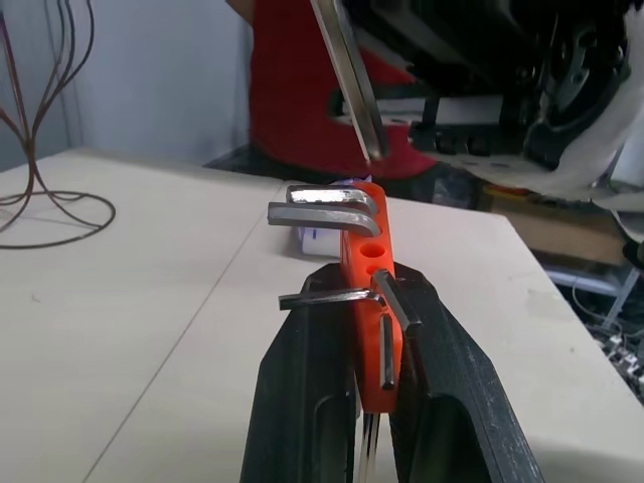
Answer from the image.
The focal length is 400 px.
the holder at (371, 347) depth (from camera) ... 3 inches
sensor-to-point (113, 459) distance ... 9 inches
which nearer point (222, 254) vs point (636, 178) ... point (636, 178)
